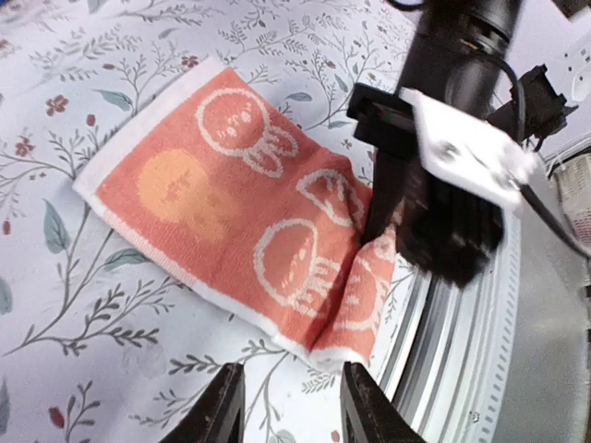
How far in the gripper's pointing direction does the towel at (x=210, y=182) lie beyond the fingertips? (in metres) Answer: Around 0.103 metres forward.
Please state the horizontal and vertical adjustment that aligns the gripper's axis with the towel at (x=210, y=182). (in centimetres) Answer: It's 4.8 centimetres to the left and 3.0 centimetres up.
